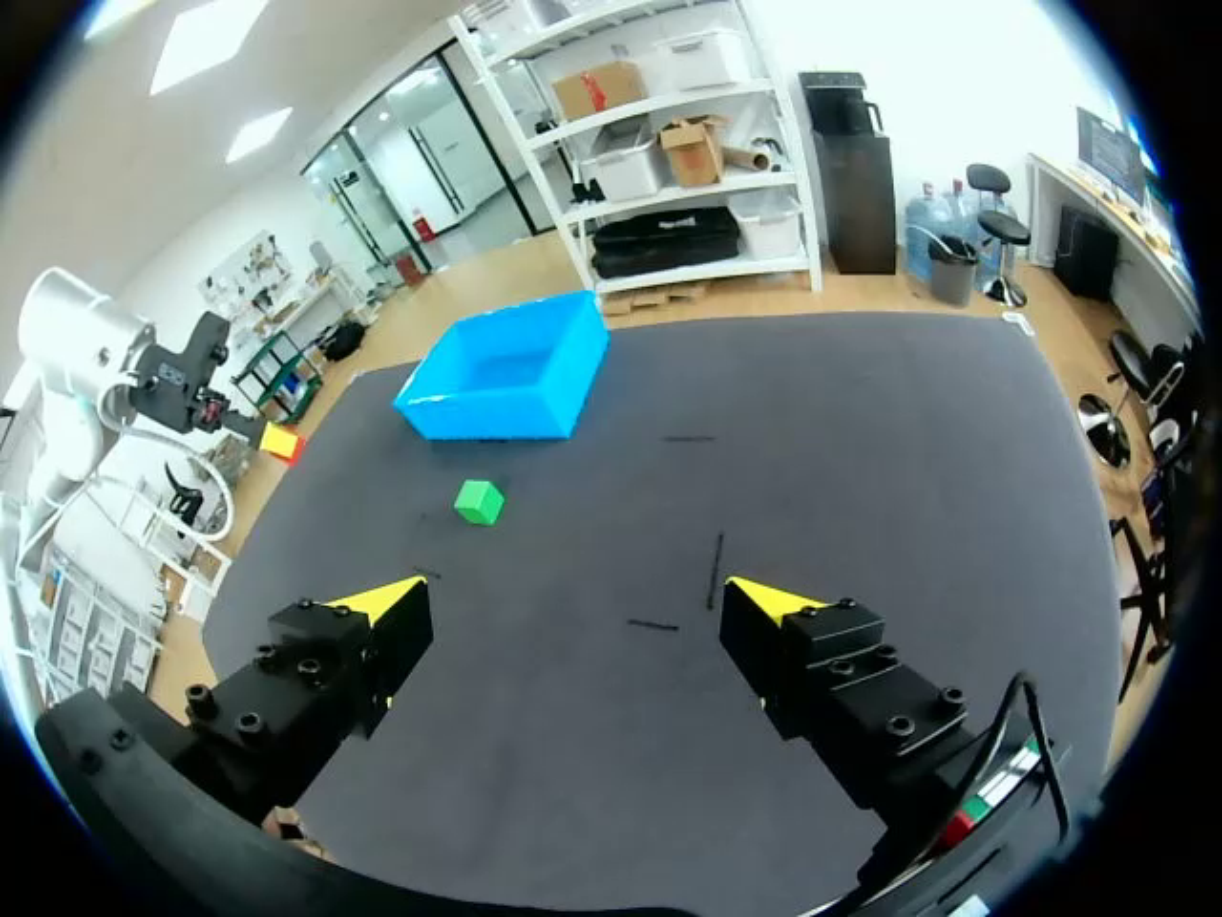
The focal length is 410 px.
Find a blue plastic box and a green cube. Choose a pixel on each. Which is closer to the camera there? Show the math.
Blue plastic box: at (510, 371), depth ≈ 52.9 cm
Green cube: at (482, 501), depth ≈ 35.4 cm
Comparison: 35.4 < 52.9
Closer: green cube
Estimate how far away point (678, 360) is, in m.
0.421
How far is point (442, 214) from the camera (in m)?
3.522
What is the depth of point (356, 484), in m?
0.511
